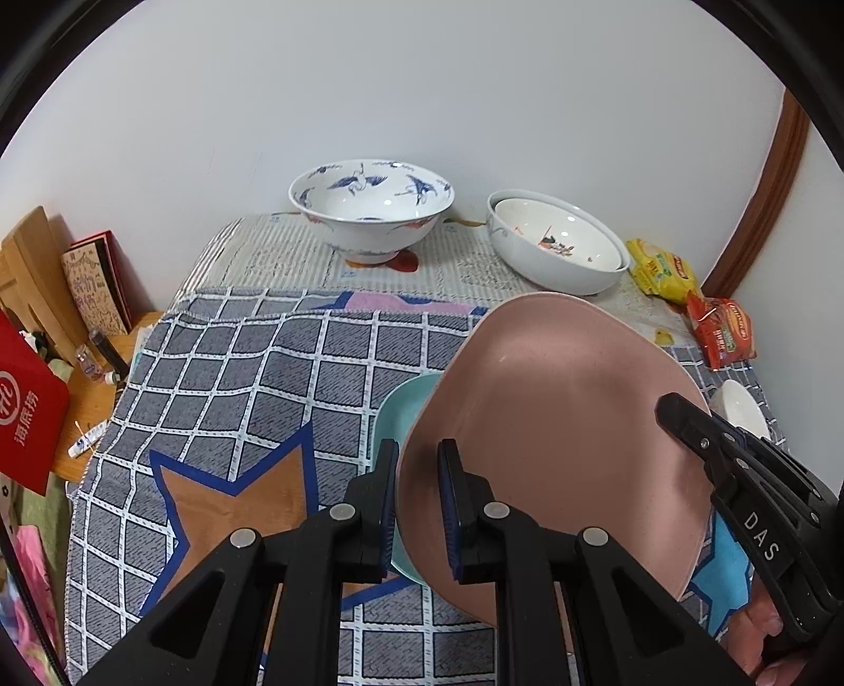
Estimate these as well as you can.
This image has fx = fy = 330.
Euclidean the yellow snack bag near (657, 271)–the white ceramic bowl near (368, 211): 0.430 meters
